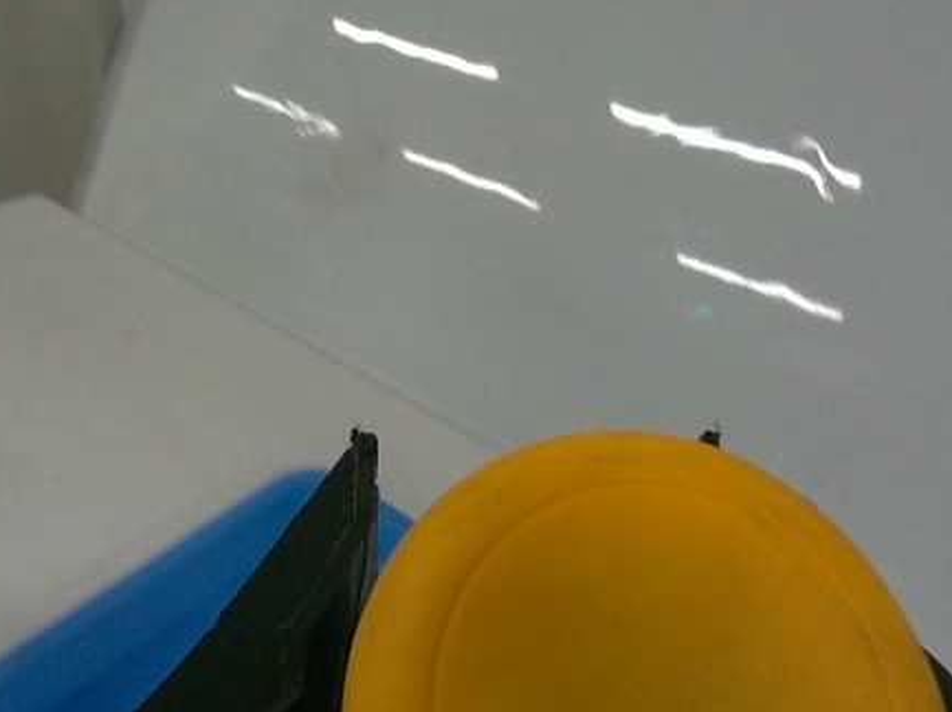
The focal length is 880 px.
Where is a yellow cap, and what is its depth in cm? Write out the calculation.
Pixel: (618, 609)
Opposite edges: (366, 609), (900, 609)
Apparent size = 900 − 366 = 534 px
Actual size ≈ 4.0 cm
Distance = focal length × actual size ÷ apparent size = 880 × 4.0 ÷ 534 = 6.6 cm
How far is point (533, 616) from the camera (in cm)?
6.4
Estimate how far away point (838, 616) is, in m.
0.064
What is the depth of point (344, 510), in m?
0.082
